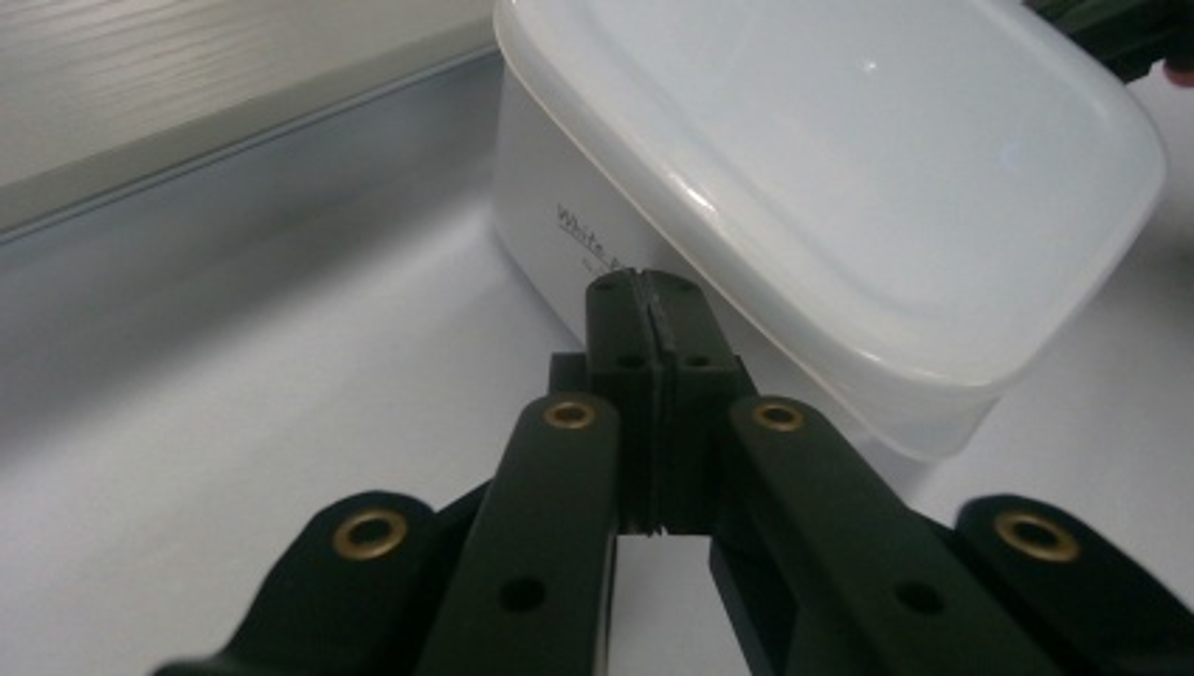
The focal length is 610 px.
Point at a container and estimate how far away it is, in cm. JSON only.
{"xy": [880, 161], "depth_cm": 11.2}
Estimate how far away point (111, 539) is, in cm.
10.5
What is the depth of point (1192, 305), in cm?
21.7
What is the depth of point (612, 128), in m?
0.10
